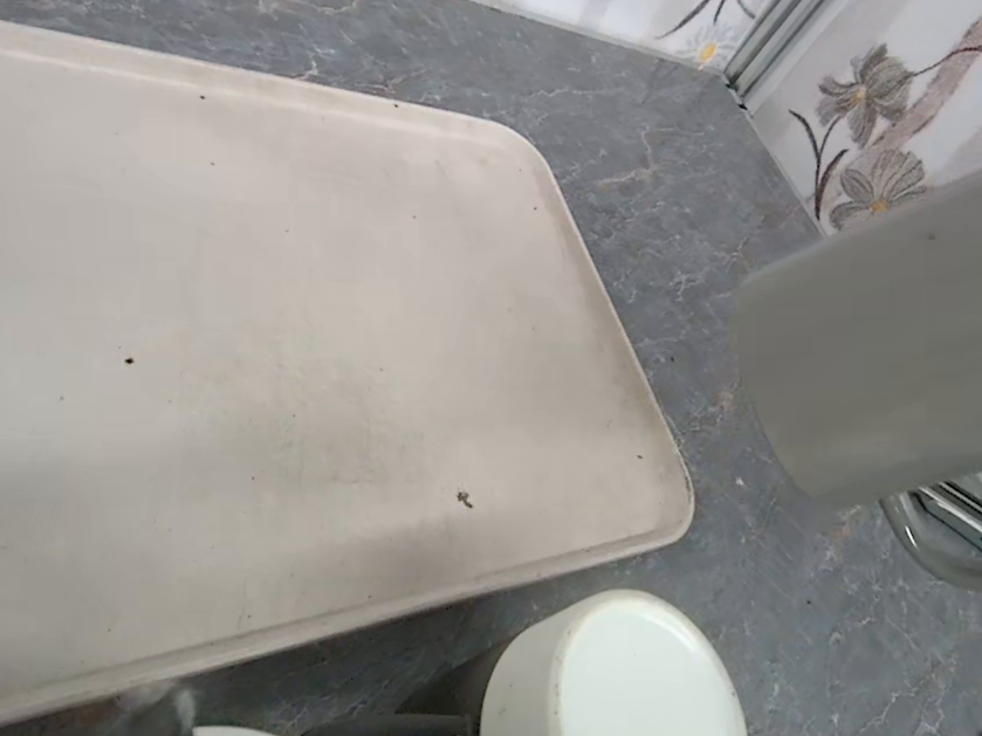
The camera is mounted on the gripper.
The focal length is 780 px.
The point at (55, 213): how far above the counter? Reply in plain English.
Measured up from the counter, the point at (55, 213) is at 0.0 centimeters.

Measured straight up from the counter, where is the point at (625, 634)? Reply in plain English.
The point at (625, 634) is 10.2 centimeters above the counter.

